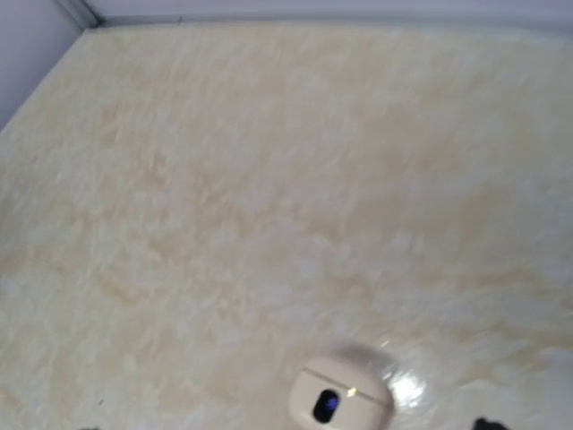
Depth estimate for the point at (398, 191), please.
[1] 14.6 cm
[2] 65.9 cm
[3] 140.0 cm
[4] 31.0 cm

[4] 31.0 cm

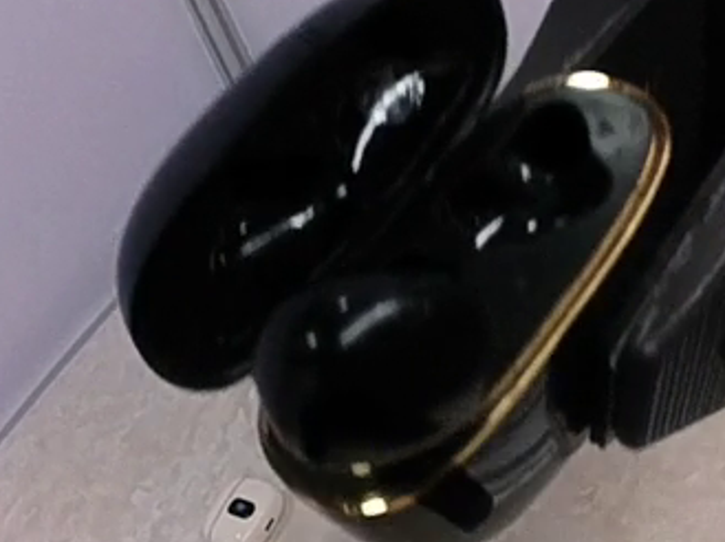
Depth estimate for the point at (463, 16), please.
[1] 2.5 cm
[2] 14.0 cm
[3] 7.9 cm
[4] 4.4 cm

[3] 7.9 cm

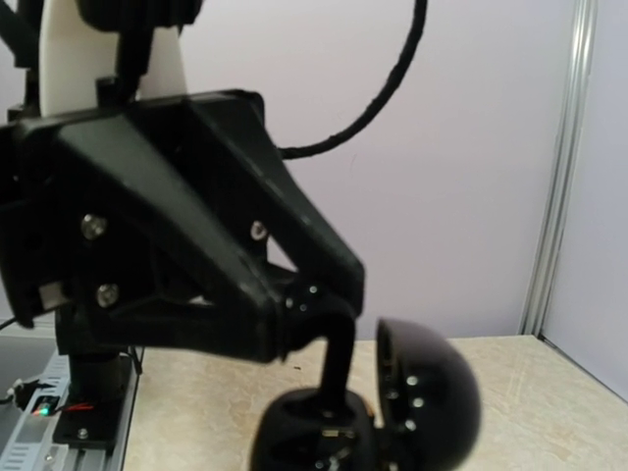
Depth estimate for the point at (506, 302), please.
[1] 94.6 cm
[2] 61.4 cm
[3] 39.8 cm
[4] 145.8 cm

[1] 94.6 cm

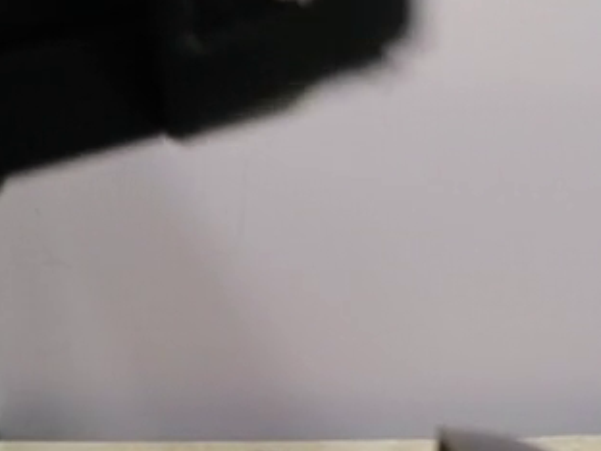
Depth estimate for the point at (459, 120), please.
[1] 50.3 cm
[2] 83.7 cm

[2] 83.7 cm

